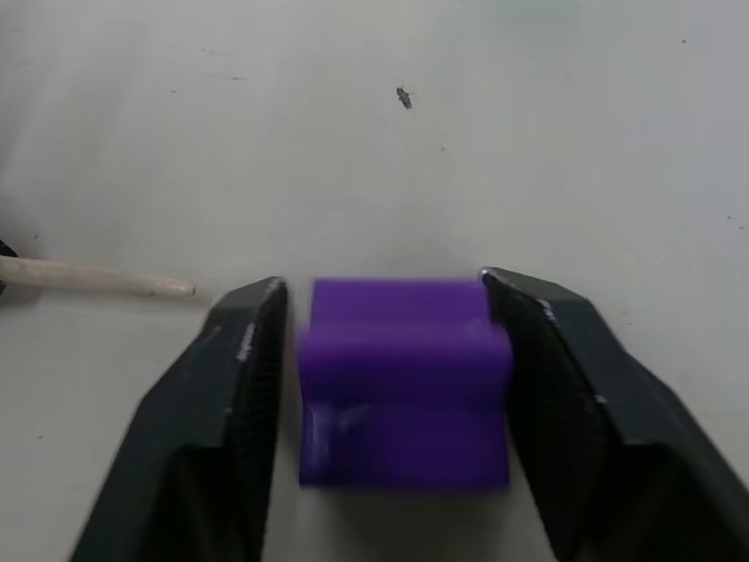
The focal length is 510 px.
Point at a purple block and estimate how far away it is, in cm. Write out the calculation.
Location: (402, 381)
Opposite edges: (404, 489), (407, 280)
Apparent size = √((407 - 404)² + (489 - 280)²) = 209 px
Physical size ≈ 3.2 cm
Distance from the camera = focal length × physical size / apparent size = 510 × 3.2 / 209 = 7.8 cm
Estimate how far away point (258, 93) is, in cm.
13.3
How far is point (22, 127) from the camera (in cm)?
13.3
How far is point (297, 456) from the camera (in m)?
0.09
